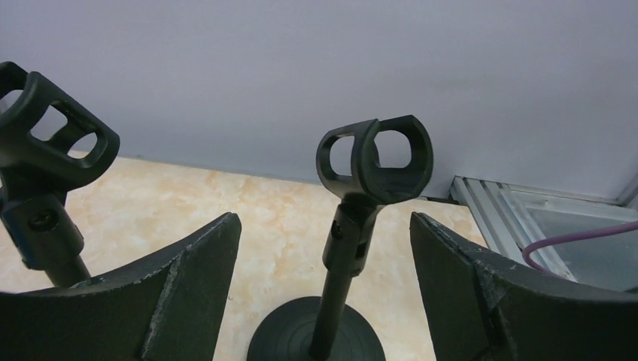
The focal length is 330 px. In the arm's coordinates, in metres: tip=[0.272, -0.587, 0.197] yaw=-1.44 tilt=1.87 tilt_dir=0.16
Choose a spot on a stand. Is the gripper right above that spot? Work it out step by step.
Stand: pixel (296, 329)
Going straight down, the gripper lands: below the image
Gap right in the image ≈ -0.007 m
Gap up in the image ≈ 0.044 m
Image right, in the arm's axes = (cos(yaw), sin(yaw)) = (cos(-1.44), sin(-1.44)) = (0.130, -0.991)
Image up, in the arm's axes = (-sin(yaw), cos(yaw)) = (0.991, 0.130)
Move = gap right × image right + gap up × image up = -0.007 × (0.130, -0.991) + 0.044 × (0.991, 0.130) = (0.043, 0.013) m
New position = tip + move = (0.272, -0.587) + (0.043, 0.013) = (0.315, -0.574) m
Distance to move = √(0.043² + 0.013²) = 0.045 m
Lined up (within 0.02 m)? 0.045 ≥ 0.02, so no
